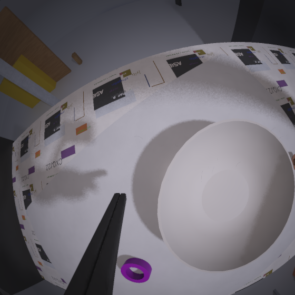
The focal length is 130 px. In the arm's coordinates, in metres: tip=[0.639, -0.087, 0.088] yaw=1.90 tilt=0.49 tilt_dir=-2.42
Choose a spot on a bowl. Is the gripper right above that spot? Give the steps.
Bowl: at (226, 196)
Where the gripper would land: (140, 188)
Gap right in the picture ≈ 0.128 m
Gap up in the picture ≈ -0.018 m
Picture right, in the arm's axes = (cos(yaw), sin(yaw)) = (cos(1.90), sin(1.90)) = (-0.323, 0.946)
Picture up, in the arm's axes = (-sin(yaw), cos(yaw)) = (-0.946, -0.323)
Move = gap right * picture right + gap up * picture up = 0.128 * (-0.323, 0.946) + (-0.018) * (-0.946, -0.323) = (-0.024, 0.127) m
Goal = tip + move = (0.639, -0.087) + (-0.024, 0.127) = (0.615, 0.040) m
Distance to move = sqrt((-0.024)^2 + 0.127^2) = 0.129 m
Lined up (within 0.02 m)? 0.129 >= 0.02, so no
